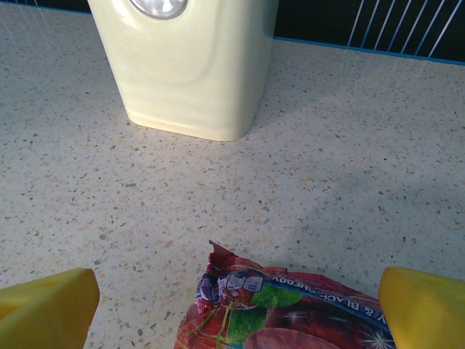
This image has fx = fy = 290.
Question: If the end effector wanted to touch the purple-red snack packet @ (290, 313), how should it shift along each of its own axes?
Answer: right by 2.3cm, down by 3.2cm, forward by 1.3cm

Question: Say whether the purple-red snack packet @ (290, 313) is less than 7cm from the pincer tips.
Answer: yes

